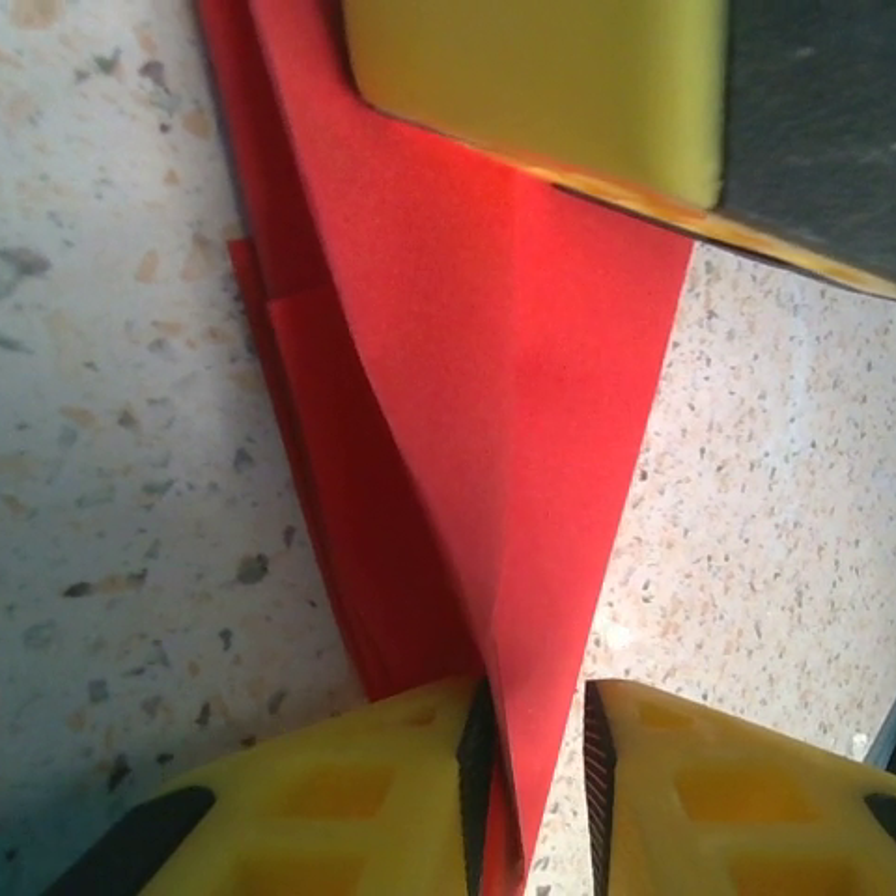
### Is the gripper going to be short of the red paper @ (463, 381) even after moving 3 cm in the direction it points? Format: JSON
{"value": false}

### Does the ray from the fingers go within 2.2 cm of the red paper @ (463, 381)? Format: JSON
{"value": false}

